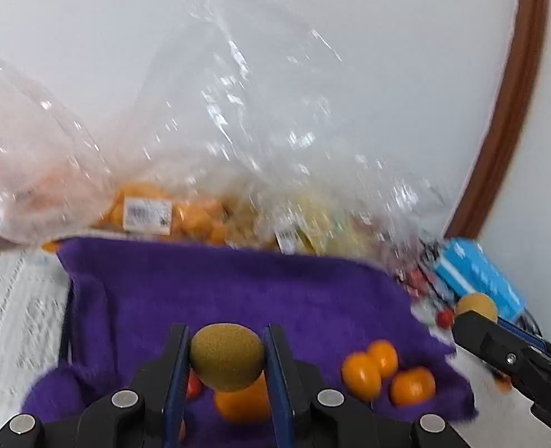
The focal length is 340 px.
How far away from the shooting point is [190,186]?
1.150 ft

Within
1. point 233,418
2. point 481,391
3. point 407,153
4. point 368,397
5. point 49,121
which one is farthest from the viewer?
point 407,153

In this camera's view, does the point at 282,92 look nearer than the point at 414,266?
Yes

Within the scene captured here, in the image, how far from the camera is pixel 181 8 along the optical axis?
0.364 meters

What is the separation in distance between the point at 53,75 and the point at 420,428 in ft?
1.605

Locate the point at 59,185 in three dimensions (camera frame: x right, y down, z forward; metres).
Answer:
(-0.180, -0.035, 0.245)

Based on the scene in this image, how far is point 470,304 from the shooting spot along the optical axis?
0.160 meters

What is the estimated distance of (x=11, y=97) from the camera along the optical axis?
0.198 metres

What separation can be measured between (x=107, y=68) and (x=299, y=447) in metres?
0.453

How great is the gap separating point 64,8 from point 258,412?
0.483 metres

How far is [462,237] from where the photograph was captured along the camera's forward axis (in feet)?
2.312

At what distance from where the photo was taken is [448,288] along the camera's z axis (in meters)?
0.459

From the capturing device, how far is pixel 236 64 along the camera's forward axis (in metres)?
0.214

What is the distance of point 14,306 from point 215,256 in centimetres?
19.8

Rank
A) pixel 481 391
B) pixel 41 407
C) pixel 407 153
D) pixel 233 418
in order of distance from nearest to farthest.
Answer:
pixel 41 407 < pixel 233 418 < pixel 481 391 < pixel 407 153

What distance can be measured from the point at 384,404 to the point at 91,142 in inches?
13.00

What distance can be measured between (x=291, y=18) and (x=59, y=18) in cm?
28.8

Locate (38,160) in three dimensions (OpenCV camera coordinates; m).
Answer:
(-0.193, -0.057, 0.228)

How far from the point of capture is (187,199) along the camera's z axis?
1.204ft

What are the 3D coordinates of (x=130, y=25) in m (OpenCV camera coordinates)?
(-0.173, -0.258, 0.352)

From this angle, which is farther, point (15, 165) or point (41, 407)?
point (15, 165)

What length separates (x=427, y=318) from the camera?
1.352ft
